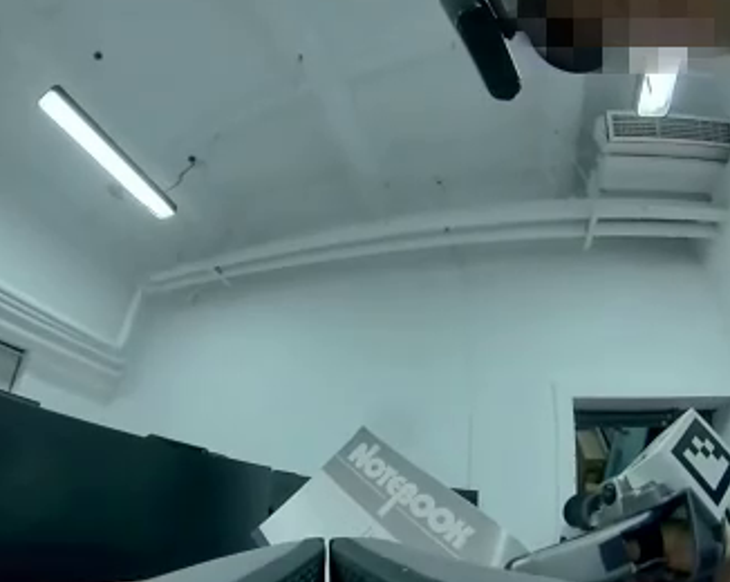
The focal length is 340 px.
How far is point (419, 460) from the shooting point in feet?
5.975

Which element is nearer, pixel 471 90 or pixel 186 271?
pixel 471 90

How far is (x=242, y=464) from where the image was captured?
0.523 meters

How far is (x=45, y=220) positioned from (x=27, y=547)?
3356 mm

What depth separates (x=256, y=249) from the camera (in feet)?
8.878

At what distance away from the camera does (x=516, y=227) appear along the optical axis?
2210mm

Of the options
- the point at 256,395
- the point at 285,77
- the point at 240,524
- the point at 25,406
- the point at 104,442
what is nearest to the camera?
the point at 25,406

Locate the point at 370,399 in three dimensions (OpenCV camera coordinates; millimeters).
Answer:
(46, 702, 2124)

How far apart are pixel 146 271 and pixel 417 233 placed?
2.879 metres

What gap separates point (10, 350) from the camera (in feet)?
6.771

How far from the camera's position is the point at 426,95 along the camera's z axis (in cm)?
214.9

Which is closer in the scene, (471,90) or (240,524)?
(240,524)

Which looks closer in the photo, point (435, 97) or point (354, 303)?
point (435, 97)

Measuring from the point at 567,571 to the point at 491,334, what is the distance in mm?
2153

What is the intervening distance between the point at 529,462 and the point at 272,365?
1895mm

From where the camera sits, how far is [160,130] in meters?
2.295

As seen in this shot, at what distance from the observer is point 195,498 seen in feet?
1.302

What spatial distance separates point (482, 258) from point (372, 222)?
0.845 metres

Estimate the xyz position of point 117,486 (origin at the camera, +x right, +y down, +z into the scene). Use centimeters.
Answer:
(-29.3, 22.0, 28.8)

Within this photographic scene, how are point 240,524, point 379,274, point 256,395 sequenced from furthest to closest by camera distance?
point 379,274
point 256,395
point 240,524

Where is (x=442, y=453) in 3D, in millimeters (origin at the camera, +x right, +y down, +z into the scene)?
(475, 927, 1811)

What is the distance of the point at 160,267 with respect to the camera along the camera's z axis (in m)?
3.364

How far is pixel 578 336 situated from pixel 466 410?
2.847ft
